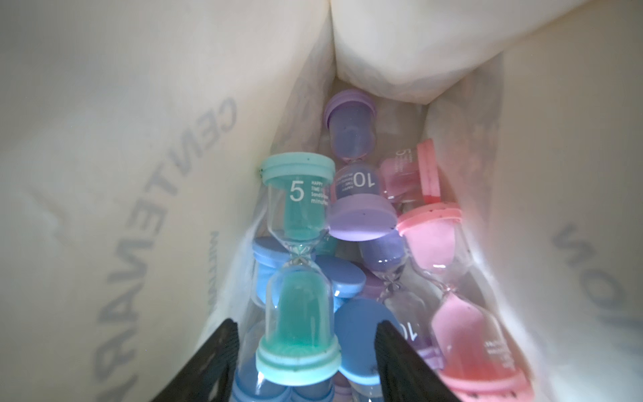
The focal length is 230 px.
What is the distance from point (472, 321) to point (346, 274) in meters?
0.075

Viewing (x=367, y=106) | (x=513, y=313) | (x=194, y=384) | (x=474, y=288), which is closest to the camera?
(x=194, y=384)

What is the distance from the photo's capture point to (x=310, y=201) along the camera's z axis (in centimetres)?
11.3

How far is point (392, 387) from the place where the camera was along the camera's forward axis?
86mm

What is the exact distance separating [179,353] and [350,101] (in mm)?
170

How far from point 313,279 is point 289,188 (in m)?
0.045

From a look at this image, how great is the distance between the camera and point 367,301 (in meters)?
0.137

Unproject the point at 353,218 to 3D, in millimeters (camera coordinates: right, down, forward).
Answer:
(25, 9, 131)

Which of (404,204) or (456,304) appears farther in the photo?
(404,204)

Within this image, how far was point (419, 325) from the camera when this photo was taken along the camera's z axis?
5.79 inches

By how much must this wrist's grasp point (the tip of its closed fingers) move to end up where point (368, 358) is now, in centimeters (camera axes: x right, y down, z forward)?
(2.9, 2.5, 2.1)

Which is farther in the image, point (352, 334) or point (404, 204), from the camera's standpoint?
point (404, 204)

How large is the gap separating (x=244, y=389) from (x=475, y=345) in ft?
0.454

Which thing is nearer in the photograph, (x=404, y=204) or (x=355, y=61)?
(x=355, y=61)

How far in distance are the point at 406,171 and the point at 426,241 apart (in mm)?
45

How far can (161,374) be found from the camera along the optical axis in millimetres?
83

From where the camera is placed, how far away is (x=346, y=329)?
5.07 inches

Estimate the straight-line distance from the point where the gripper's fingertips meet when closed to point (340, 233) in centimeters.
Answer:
5.4

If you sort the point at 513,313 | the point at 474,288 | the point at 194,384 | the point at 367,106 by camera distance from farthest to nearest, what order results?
the point at 367,106 > the point at 474,288 > the point at 513,313 > the point at 194,384

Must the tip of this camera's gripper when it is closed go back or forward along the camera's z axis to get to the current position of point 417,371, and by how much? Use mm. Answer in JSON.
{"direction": "back", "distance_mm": 25}

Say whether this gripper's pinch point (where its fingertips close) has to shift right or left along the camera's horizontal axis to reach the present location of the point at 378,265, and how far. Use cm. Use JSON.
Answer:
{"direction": "right", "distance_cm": 5.1}

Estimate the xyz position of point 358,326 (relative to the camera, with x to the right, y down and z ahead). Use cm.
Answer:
(2.7, 6.6, 12.8)

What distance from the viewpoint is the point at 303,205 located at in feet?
0.370

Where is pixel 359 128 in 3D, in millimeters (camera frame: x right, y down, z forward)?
(36, -51, 168)

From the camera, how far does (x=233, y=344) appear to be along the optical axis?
0.302 ft

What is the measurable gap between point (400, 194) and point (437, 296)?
6.6 centimetres

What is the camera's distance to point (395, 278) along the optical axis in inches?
6.66
